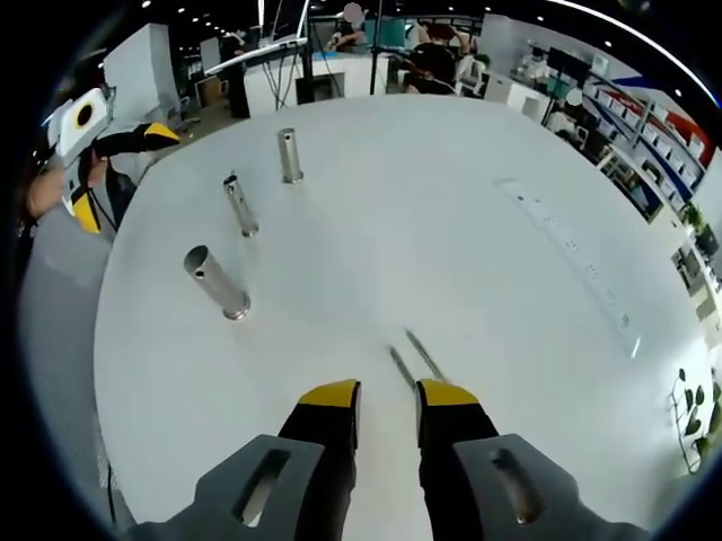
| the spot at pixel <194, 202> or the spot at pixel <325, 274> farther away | The spot at pixel <194, 202>. |
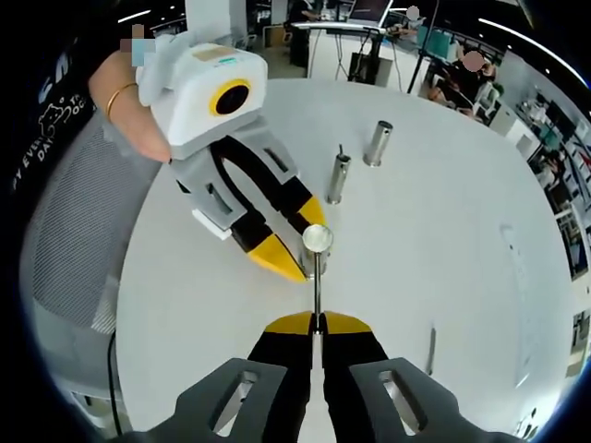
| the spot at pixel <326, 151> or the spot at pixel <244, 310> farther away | The spot at pixel <326, 151>. |
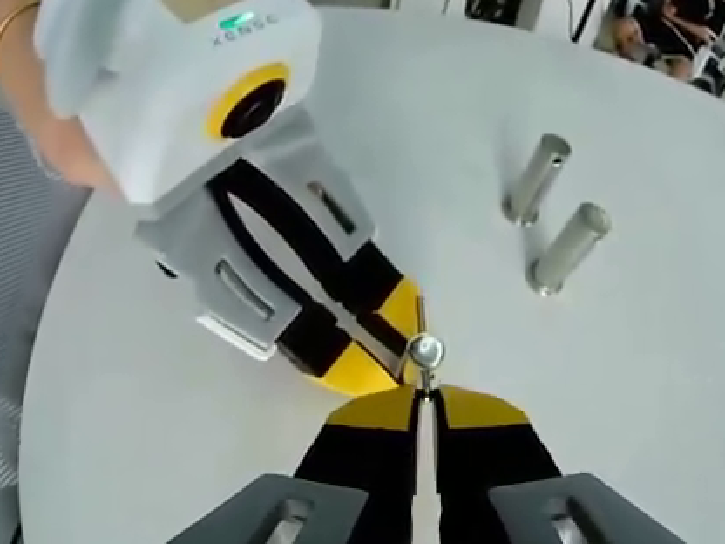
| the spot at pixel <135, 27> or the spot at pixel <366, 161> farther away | The spot at pixel <366, 161>. |
